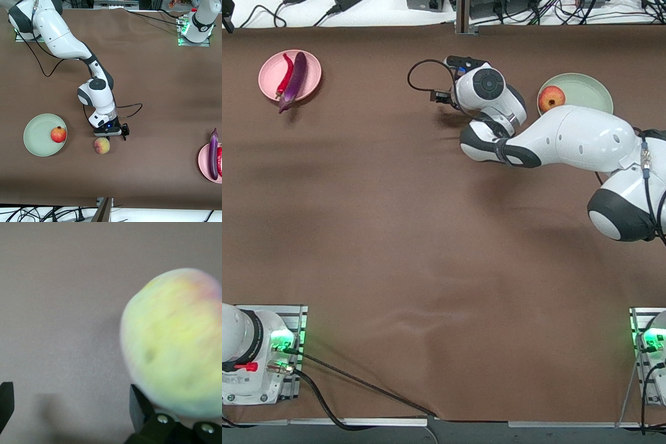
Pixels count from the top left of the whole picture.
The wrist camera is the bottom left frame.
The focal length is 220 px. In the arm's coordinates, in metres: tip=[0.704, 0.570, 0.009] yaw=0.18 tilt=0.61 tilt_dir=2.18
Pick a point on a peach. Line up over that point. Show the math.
Peach: pixel (192, 344)
Going straight down, the gripper lands at: (74, 389)
Gap right in the picture ≈ 0.081 m
Gap up in the picture ≈ 0.018 m
Picture right, in the arm's axes = (cos(yaw), sin(yaw)) = (cos(0.18), sin(0.18)) = (0.984, 0.179)
Picture up, in the arm's axes = (-sin(yaw), cos(yaw)) = (-0.179, 0.984)
Move = gap right × picture right + gap up × picture up = 0.081 × (0.984, 0.179) + 0.018 × (-0.179, 0.984) = (0.076, 0.032) m
Goal = tip + move = (0.704, 0.570) + (0.076, 0.032) = (0.780, 0.602) m
Length of the move = √(0.076² + 0.032²) = 0.082 m
Lined up already (within 0.02 m)? 0.082 ≥ 0.02, so no
